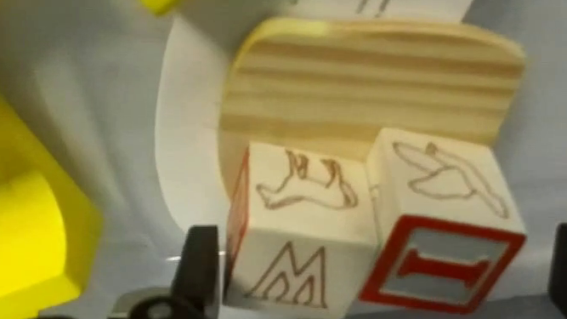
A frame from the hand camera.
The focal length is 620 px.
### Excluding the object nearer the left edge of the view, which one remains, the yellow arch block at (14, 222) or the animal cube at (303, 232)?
the animal cube

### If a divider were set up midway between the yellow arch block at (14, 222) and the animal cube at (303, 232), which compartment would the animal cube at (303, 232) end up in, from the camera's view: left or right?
right

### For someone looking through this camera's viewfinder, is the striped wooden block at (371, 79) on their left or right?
right

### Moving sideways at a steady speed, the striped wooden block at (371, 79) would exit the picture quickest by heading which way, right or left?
right

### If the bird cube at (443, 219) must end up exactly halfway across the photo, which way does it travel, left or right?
left

